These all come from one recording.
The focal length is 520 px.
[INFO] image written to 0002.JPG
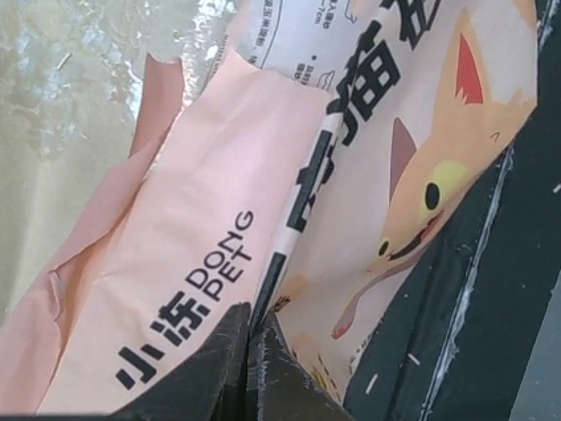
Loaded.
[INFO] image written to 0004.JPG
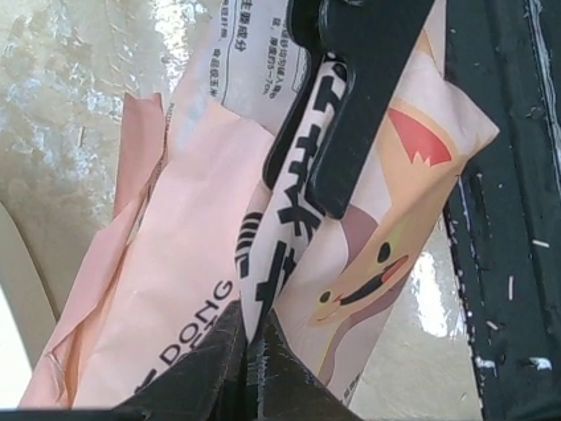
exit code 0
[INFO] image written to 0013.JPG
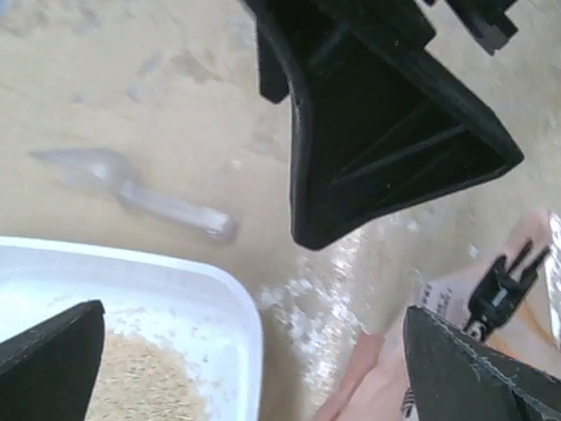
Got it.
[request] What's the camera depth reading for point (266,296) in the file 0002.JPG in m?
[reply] ~0.125m
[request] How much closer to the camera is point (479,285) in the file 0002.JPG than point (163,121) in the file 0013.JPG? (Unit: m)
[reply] 0.276m
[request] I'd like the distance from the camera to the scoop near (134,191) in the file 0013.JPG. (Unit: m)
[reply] ~0.497m
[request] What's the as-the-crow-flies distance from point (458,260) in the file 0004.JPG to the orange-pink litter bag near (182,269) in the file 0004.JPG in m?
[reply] ~0.169m
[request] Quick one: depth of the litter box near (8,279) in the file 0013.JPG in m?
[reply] ~0.510m
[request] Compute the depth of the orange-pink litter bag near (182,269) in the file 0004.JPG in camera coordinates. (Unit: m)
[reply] ~0.170m
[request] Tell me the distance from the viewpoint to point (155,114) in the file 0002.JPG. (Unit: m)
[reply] ~0.284m
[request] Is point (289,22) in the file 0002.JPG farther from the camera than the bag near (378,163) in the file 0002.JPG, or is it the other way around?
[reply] point (289,22) in the file 0002.JPG
